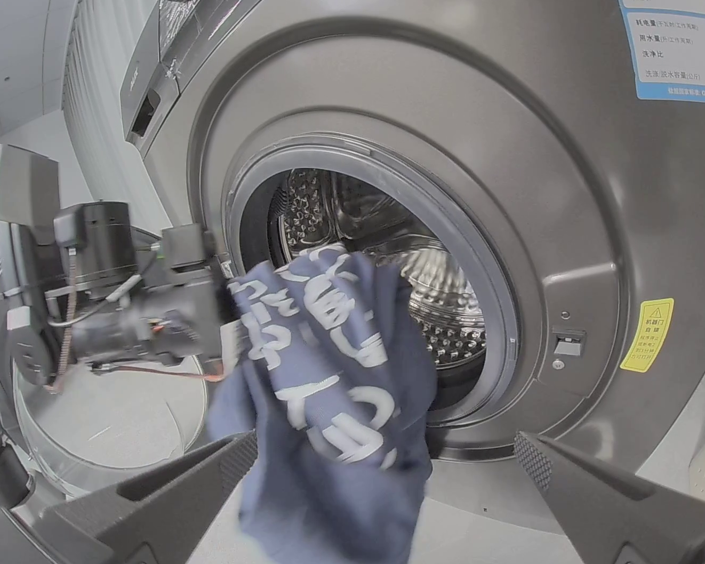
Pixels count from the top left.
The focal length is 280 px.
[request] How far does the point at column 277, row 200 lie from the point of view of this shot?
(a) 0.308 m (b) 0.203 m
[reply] (a) 0.308 m
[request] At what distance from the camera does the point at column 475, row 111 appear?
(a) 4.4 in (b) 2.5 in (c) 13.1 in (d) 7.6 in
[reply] (a) 4.4 in
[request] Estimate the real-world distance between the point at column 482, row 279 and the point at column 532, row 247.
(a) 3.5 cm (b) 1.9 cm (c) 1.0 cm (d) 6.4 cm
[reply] (a) 3.5 cm
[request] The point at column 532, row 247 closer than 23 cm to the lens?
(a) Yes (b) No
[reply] (a) Yes
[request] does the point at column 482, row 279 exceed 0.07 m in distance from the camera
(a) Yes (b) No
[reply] (a) Yes
